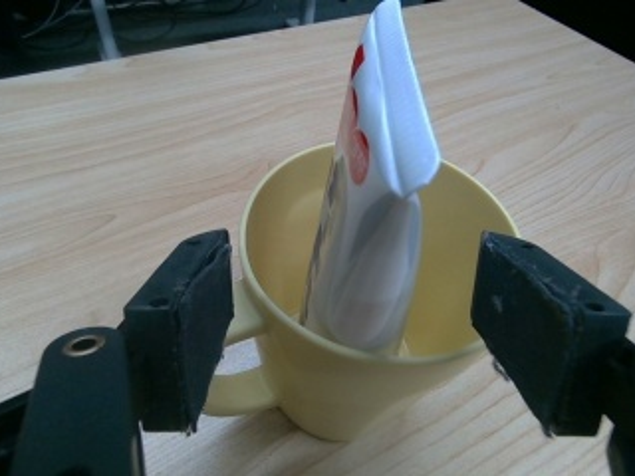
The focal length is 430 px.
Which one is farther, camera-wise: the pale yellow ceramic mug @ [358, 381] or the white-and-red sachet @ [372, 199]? the pale yellow ceramic mug
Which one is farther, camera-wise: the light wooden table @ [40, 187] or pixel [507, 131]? pixel [507, 131]
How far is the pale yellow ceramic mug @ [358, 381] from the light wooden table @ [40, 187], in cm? about 24.0 cm
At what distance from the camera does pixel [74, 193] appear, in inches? about 10.2 in
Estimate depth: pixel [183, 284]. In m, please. about 0.075 m
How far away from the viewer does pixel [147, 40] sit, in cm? about 158.6 cm
